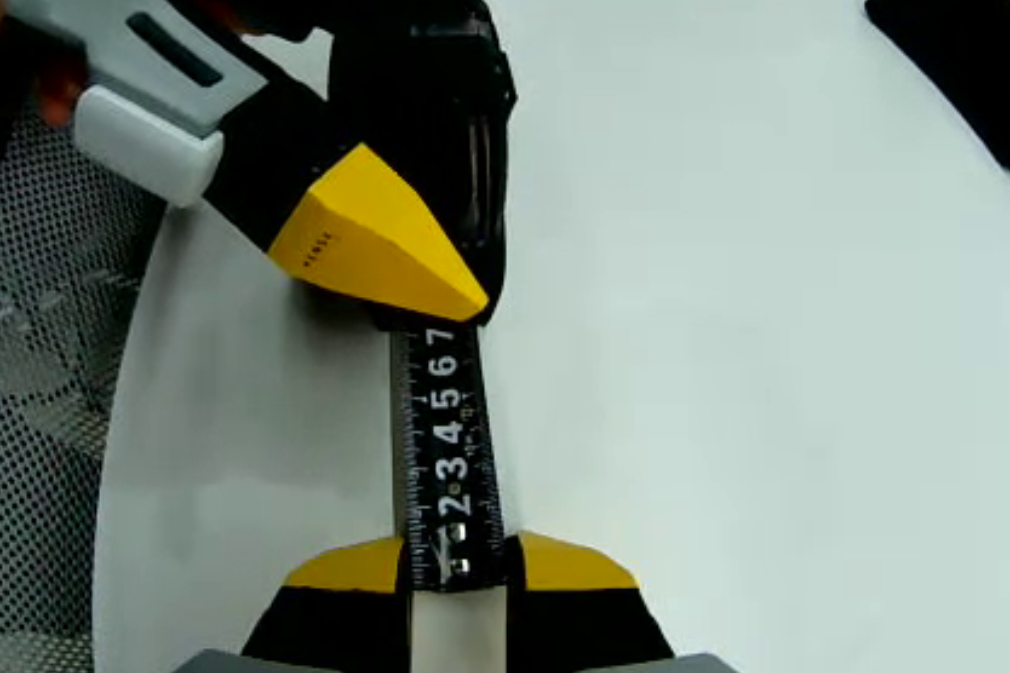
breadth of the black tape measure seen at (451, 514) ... 2.2 cm
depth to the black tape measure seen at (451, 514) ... 11.1 cm
